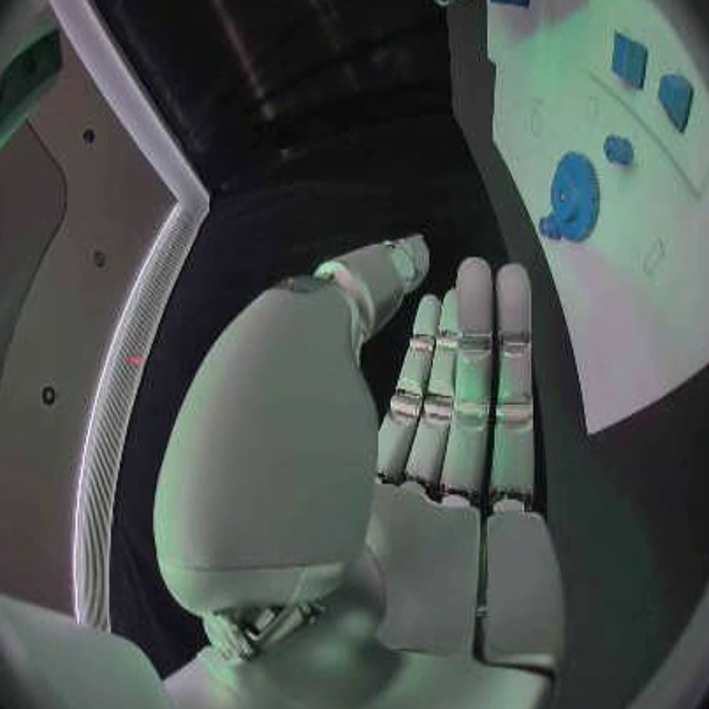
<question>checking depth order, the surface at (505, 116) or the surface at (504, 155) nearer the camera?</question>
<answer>Looks like the surface at (505, 116).</answer>
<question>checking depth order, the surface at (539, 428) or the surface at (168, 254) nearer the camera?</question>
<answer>Looks like the surface at (539, 428).</answer>
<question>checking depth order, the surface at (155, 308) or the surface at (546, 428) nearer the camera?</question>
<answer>Looks like the surface at (546, 428).</answer>
